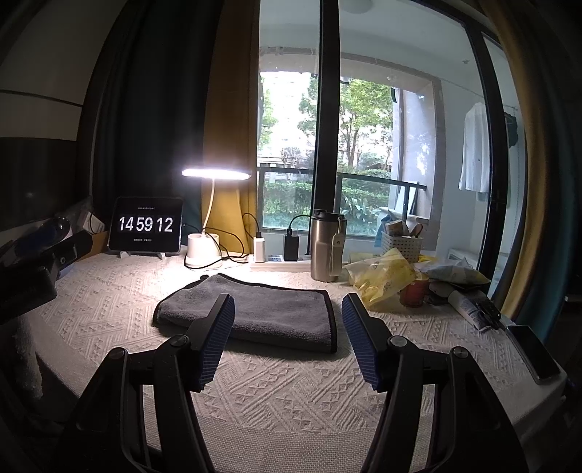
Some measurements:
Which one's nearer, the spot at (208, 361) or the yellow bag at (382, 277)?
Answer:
The spot at (208, 361).
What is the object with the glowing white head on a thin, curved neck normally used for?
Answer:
It is normally used for lighting a work area.
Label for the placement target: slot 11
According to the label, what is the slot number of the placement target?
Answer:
Slot 11
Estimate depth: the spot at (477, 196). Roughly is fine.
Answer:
1413 mm.
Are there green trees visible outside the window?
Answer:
Yes, green trees are visible outside the window.
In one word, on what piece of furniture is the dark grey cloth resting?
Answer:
Table
